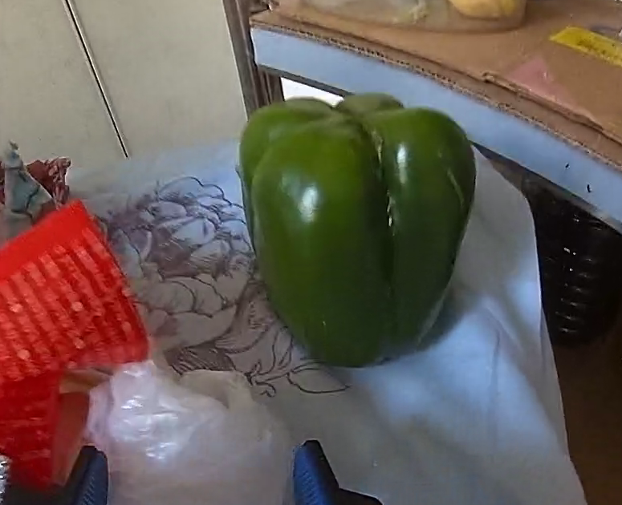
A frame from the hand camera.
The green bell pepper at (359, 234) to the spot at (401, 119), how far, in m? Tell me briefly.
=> About 0.036 m.
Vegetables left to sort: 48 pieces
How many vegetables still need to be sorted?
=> There are 48 pieces left to sort.
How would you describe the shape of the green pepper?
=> It is blocky and lobed, wider at the top and narrowing toward the bottom.
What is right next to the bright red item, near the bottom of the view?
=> A crumpled, see-through plastic bag.
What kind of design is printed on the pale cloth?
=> It has a dark line drawing of large flowers and leaves.
